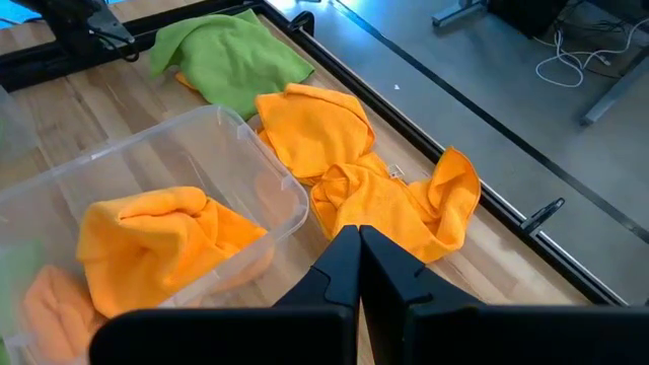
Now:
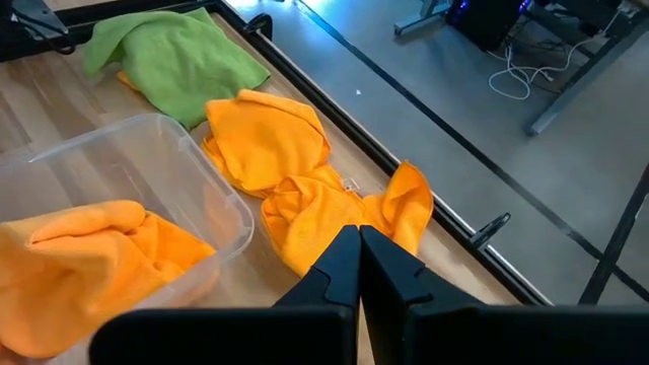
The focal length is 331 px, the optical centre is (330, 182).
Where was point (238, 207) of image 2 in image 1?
[295, 188]
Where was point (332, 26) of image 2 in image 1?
[368, 23]
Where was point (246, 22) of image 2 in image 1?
[290, 21]
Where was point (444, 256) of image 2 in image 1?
[494, 242]
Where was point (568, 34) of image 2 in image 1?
[628, 13]
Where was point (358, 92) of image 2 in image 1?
[397, 87]
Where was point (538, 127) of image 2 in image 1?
[594, 115]
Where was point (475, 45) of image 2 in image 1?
[519, 32]
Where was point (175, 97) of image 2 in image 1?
[228, 94]
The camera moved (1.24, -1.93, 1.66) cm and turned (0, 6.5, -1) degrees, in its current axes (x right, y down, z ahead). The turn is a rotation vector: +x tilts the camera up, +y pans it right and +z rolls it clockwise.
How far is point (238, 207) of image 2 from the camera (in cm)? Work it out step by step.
In image 1: (295, 188)
Lens distortion: small
With the camera's turn undone = (295, 188) rotated by (0, -6.5, 1) degrees = (256, 187)
Disparity in y = 187 - 207 = -20 px
Pixels from centre = 187 - 182 = 5 px
Depth = (focal length · move down - pixels from centre · move ahead) / disparity = (331 · (-1.93) - 5 · 1.66) / (-20) = (-638.83 - 8.3) / (-20) = -647.13 / (-20) = 32.4 cm
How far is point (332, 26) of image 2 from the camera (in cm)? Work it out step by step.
In image 1: (368, 23)
Lens distortion: small
With the camera's turn undone = (368, 23) rotated by (0, -6.5, 1) degrees = (333, 24)
Disparity in y = 24 - 26 = -2 px, too small to triangulate
Depth by eye ≈ 241.1 cm
